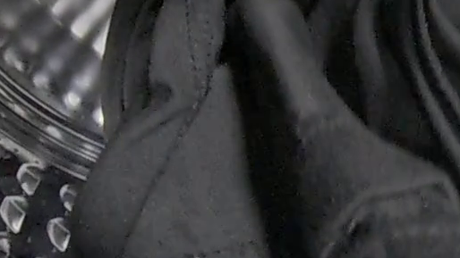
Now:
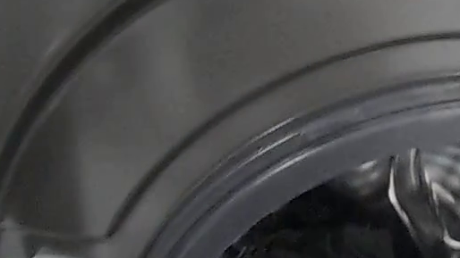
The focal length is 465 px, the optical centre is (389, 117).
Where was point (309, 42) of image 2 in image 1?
out of view
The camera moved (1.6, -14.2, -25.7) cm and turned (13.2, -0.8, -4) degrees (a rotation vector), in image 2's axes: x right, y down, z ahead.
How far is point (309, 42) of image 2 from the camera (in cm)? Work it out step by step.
Match in image 1: out of view, so can't triangulate
Depth by eye ≈ 15.1 cm
